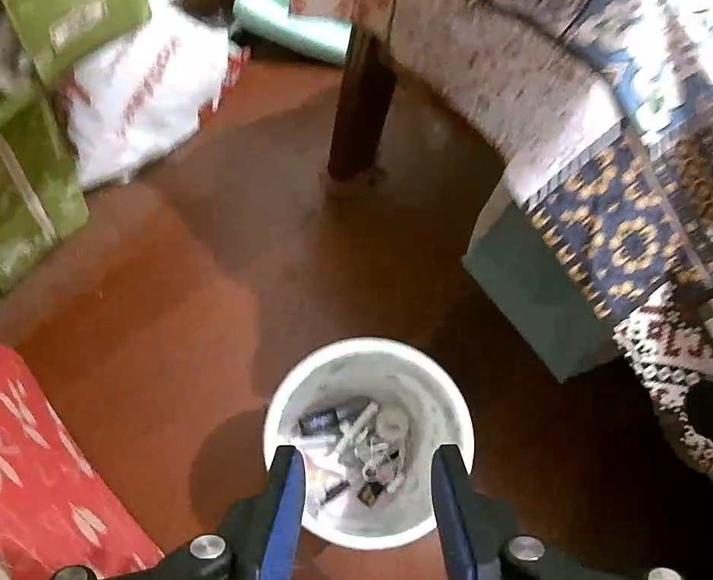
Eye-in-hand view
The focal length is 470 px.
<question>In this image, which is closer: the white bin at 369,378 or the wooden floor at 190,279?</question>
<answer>The white bin</answer>
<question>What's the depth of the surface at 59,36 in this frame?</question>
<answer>12.3 in</answer>
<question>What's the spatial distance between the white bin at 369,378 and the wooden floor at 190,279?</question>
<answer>12.1 in</answer>
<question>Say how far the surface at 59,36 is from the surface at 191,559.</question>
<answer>17.5 in</answer>
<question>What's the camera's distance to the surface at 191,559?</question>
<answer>2.7 in</answer>
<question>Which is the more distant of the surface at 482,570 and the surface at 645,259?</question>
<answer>The surface at 645,259</answer>
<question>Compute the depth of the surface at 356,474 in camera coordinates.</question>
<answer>20.8 in</answer>
